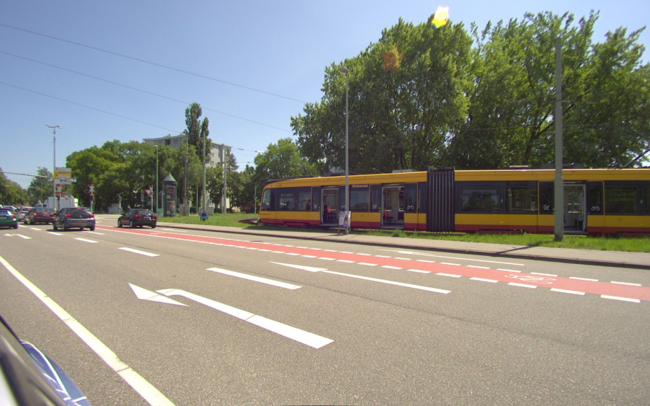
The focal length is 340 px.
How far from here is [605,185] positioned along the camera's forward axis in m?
15.6

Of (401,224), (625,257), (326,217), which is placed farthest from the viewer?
(326,217)

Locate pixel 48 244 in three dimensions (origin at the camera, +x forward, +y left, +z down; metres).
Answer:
(13.68, 11.01, 1.67)

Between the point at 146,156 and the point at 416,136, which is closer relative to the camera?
the point at 416,136

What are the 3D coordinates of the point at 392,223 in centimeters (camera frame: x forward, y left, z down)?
(2087, -450, 131)

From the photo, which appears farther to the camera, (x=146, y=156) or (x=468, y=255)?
(x=146, y=156)

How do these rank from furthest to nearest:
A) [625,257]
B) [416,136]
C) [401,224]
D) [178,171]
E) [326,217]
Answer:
[178,171], [416,136], [326,217], [401,224], [625,257]

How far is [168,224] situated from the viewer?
31.4 m

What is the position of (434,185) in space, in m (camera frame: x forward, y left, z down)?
(17.13, -5.83, -0.82)

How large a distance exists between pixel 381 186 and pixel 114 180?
7480cm

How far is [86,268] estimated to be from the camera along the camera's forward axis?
8.19m

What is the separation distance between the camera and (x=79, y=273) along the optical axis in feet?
25.0

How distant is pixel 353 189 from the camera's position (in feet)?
64.6

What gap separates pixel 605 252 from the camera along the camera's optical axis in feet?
34.8

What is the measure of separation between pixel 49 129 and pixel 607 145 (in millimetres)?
73613

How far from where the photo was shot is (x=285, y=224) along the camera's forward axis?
22.8 metres

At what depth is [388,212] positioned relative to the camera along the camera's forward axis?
2101 centimetres

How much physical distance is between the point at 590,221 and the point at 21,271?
20946 mm

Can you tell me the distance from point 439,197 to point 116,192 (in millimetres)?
76920

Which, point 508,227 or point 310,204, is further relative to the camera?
point 310,204

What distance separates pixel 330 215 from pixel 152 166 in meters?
66.4

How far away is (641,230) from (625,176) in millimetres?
2470

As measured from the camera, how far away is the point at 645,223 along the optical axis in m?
15.2
